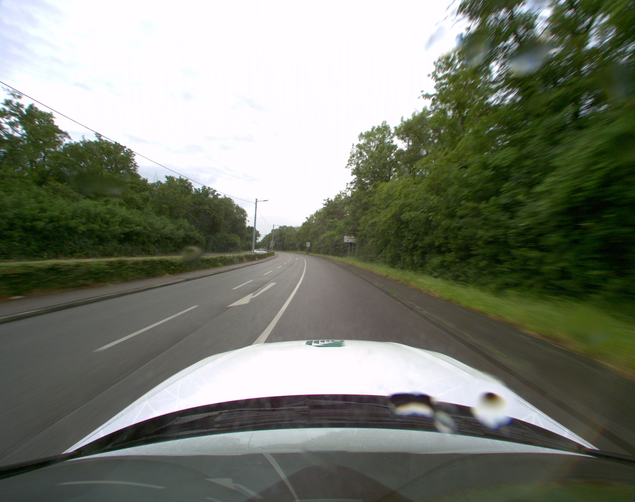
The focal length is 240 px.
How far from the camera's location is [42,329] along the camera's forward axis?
4676 millimetres

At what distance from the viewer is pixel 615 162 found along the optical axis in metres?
4.84

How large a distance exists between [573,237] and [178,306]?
32.5 feet

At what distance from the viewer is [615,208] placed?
14.9 ft

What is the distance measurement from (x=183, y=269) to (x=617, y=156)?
1779cm

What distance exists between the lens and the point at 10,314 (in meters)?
5.22

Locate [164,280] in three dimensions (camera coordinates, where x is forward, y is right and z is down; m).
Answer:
(11.30, -7.46, 1.43)

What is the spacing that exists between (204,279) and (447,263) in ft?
40.3

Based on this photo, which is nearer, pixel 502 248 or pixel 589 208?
pixel 589 208

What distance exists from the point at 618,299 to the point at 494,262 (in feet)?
12.1

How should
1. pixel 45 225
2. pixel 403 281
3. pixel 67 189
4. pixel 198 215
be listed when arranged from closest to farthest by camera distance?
pixel 403 281 < pixel 45 225 < pixel 67 189 < pixel 198 215

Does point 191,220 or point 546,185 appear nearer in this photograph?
point 546,185

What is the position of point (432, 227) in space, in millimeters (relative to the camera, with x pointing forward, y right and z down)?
(11802, 5479, -1104)

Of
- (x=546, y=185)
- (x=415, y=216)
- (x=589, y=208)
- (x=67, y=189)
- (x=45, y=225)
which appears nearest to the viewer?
(x=589, y=208)

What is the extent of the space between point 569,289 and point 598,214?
2.08m

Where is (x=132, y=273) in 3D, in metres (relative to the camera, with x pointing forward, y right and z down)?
(10.50, -8.35, 1.06)

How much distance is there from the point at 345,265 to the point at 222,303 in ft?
53.6

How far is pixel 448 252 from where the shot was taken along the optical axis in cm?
985

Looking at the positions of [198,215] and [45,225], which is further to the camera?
[198,215]

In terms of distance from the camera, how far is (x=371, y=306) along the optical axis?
6585 mm

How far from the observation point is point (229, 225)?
7909 centimetres

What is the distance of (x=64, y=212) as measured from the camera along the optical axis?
22.4m

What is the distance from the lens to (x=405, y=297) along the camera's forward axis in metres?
7.16
